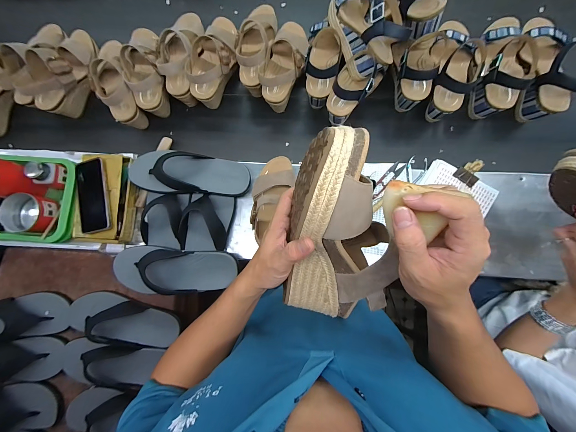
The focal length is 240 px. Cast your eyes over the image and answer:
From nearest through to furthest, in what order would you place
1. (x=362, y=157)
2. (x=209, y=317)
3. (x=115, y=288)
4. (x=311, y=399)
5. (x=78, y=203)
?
(x=362, y=157)
(x=311, y=399)
(x=209, y=317)
(x=78, y=203)
(x=115, y=288)

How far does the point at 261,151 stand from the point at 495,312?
2.449 feet

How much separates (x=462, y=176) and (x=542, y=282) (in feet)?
1.258

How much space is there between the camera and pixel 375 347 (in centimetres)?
27.8

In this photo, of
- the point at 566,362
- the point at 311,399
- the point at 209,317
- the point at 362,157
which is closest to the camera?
the point at 362,157

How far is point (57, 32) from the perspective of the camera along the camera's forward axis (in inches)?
25.19

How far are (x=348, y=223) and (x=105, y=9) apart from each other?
0.937 metres

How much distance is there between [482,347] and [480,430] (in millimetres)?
68

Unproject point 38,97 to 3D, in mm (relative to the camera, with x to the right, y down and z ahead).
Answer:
(-604, -287, 590)

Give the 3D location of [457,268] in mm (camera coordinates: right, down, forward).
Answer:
(132, 41, 190)

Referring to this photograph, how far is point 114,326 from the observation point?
0.589 m

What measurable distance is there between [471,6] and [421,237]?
2.754ft

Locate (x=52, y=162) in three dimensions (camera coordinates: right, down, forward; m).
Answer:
(-0.545, -0.123, 0.565)

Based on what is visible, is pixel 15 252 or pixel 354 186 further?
pixel 15 252

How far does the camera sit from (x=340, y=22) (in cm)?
54.7

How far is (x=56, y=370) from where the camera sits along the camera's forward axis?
2.033ft

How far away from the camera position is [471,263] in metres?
0.183

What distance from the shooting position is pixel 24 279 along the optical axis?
66.1cm

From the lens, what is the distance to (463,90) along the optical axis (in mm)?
515

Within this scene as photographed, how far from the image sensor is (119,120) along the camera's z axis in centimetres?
56.5

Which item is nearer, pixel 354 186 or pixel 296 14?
pixel 354 186

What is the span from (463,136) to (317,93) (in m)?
0.379

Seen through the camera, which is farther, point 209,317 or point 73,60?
point 73,60
